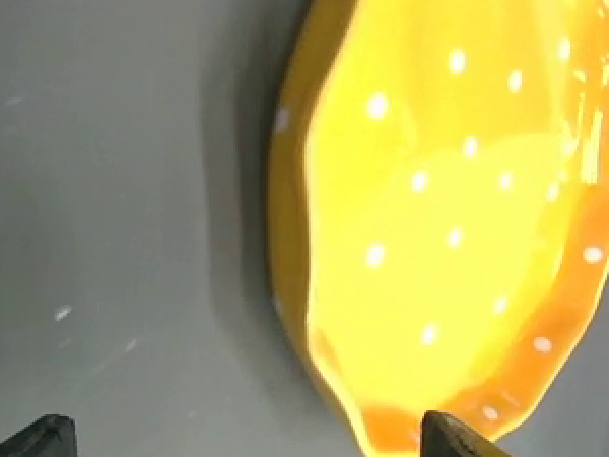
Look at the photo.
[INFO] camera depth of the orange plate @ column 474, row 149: 25.7cm.
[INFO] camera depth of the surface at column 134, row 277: 18.0cm.
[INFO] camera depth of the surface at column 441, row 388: 27.5cm.
